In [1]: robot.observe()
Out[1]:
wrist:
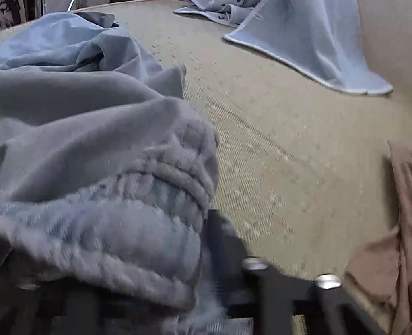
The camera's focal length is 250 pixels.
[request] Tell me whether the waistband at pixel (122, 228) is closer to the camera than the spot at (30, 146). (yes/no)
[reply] Yes
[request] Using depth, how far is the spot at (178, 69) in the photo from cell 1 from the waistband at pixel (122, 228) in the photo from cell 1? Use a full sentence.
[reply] A string stretched from the spot at (178, 69) in the photo from cell 1 to the waistband at pixel (122, 228) in the photo from cell 1 would measure 26.9 centimeters.
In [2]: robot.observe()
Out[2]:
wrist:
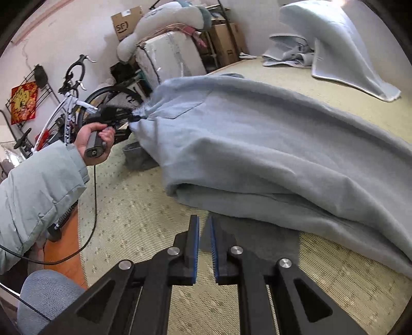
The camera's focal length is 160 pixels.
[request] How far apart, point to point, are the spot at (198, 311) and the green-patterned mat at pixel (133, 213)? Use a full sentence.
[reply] The straight-line distance between the spot at (198, 311) and the green-patterned mat at pixel (133, 213) is 20.0 centimeters.
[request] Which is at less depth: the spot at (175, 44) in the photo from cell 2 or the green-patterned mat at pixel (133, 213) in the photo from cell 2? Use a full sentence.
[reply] Measured from the camera, the closer of the spot at (175, 44) in the photo from cell 2 and the green-patterned mat at pixel (133, 213) in the photo from cell 2 is the green-patterned mat at pixel (133, 213) in the photo from cell 2.
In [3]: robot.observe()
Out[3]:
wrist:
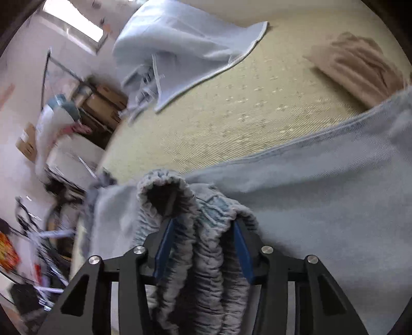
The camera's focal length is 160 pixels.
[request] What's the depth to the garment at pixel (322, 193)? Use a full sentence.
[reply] The distance from the camera to the garment at pixel (322, 193) comes out to 10.6 centimeters.
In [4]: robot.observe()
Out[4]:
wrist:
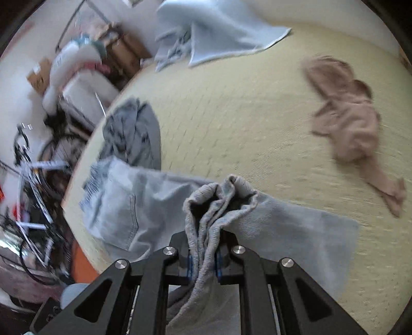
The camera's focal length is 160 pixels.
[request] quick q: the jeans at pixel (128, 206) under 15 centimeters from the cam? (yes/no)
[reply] No
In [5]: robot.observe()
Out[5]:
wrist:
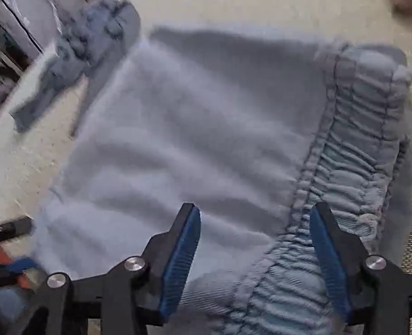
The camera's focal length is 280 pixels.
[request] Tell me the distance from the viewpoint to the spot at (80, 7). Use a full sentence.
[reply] From the viewpoint of this photo, the spot at (80, 7) is 113.9 centimeters away.
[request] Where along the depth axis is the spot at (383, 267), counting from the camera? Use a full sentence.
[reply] The spot at (383, 267) sits 6.6 centimeters from the camera.
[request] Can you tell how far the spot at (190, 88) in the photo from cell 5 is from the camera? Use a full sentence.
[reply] The spot at (190, 88) in the photo from cell 5 appears at a camera distance of 22.4 centimeters.
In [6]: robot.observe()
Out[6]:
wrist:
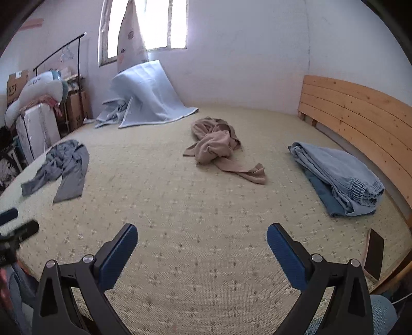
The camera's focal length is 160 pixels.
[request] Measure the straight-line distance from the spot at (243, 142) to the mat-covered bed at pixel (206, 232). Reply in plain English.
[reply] Straight-line distance, the spot at (243, 142) to the mat-covered bed at pixel (206, 232): 47.8 centimeters.
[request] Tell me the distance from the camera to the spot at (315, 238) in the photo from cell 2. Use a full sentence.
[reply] The depth of the spot at (315, 238) in the photo from cell 2 is 15.8 centimeters.
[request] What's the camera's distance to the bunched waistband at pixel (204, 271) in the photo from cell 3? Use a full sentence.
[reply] The z-distance from the camera to the bunched waistband at pixel (204, 271) in the photo from cell 3 is 10.2 centimeters.
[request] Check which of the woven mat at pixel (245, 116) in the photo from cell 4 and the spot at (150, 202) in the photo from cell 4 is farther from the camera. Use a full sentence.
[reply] Ranking the woven mat at pixel (245, 116) in the photo from cell 4 and the spot at (150, 202) in the photo from cell 4 by depth, the farther comes out as the woven mat at pixel (245, 116) in the photo from cell 4.
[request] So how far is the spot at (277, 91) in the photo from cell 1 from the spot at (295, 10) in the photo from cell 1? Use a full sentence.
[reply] The distance from the spot at (277, 91) in the photo from cell 1 to the spot at (295, 10) in the photo from cell 1 is 38.3 centimeters.
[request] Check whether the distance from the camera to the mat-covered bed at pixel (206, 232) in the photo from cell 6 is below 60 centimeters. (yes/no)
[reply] Yes
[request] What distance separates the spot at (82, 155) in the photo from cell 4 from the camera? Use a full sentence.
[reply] The camera sees the spot at (82, 155) in the photo from cell 4 at a depth of 70.3 centimeters.
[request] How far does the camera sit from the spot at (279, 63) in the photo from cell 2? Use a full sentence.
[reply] Along the camera's viewing axis, the spot at (279, 63) in the photo from cell 2 is 64.1 centimeters out.
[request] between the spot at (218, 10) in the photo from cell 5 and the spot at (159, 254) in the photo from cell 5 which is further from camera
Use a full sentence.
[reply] Between the spot at (218, 10) in the photo from cell 5 and the spot at (159, 254) in the photo from cell 5, the more distant from the lens is the spot at (218, 10) in the photo from cell 5.
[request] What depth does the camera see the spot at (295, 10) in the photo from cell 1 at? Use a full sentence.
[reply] The spot at (295, 10) in the photo from cell 1 appears at a camera distance of 59.6 centimeters.
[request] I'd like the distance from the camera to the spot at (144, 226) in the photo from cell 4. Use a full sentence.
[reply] The range from the camera to the spot at (144, 226) in the photo from cell 4 is 28.6 centimeters.
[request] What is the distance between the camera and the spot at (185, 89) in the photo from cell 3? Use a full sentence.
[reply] The depth of the spot at (185, 89) in the photo from cell 3 is 40.1 centimeters.
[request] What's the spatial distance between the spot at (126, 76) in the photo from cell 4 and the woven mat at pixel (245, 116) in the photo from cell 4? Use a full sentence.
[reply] The distance separating the spot at (126, 76) in the photo from cell 4 and the woven mat at pixel (245, 116) in the photo from cell 4 is roughly 137.7 centimeters.
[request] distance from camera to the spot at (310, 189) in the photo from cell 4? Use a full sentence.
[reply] The distance from the camera to the spot at (310, 189) in the photo from cell 4 comes out to 23.1 centimeters.
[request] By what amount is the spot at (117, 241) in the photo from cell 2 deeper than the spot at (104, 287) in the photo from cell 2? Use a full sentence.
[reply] Taking the spot at (104, 287) in the photo from cell 2 as the reference, the spot at (117, 241) in the photo from cell 2 is farther away by 19.3 centimeters.
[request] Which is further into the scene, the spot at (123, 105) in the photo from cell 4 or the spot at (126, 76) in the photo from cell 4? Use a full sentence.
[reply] Seen from the camera, of the spot at (123, 105) in the photo from cell 4 and the spot at (126, 76) in the photo from cell 4 the further one is the spot at (126, 76) in the photo from cell 4.
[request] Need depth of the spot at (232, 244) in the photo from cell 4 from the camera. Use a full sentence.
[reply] As far as I can tell, the spot at (232, 244) in the photo from cell 4 is 8.3 centimeters from the camera.
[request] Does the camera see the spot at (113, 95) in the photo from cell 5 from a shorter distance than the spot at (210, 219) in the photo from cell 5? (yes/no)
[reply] No
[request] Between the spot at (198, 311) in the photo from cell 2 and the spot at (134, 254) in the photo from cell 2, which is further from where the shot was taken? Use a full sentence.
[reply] Of the spot at (134, 254) in the photo from cell 2 and the spot at (198, 311) in the photo from cell 2, the one with the larger depth is the spot at (134, 254) in the photo from cell 2.
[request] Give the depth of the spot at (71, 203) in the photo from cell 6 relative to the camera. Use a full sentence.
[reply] The spot at (71, 203) in the photo from cell 6 has a depth from the camera of 32.8 centimeters.
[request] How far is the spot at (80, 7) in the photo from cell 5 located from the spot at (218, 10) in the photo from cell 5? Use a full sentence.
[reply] Measured in 3D, the distance from the spot at (80, 7) in the photo from cell 5 to the spot at (218, 10) in the photo from cell 5 is 113.0 centimeters.
